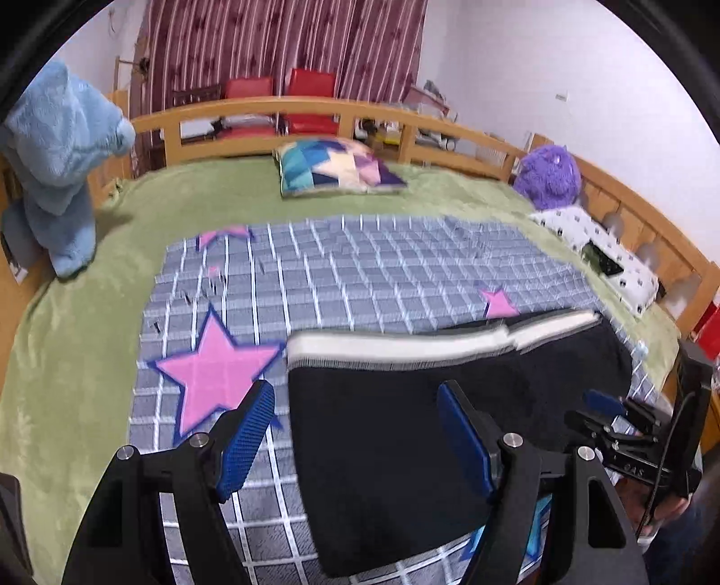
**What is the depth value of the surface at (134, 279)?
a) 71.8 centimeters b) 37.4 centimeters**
b

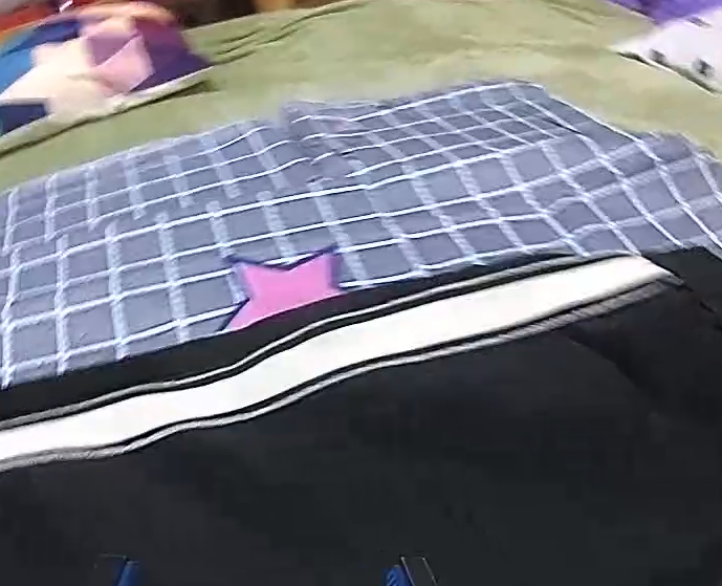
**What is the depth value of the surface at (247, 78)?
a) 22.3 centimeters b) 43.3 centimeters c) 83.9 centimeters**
c

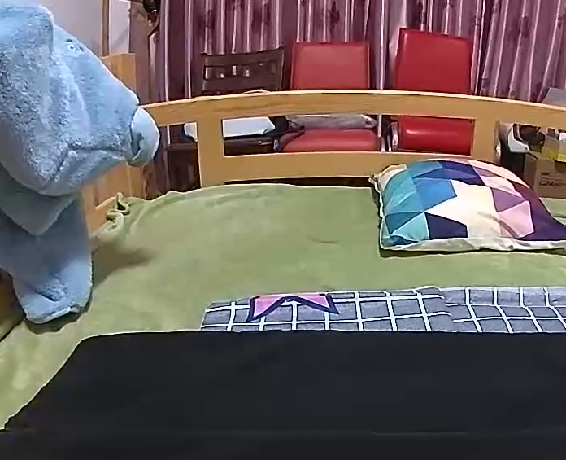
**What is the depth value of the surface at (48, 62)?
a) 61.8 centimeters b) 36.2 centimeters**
a

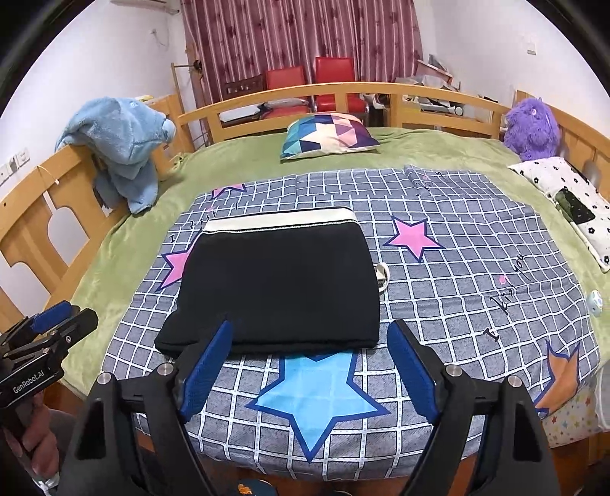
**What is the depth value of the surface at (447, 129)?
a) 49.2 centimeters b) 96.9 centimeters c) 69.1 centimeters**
b

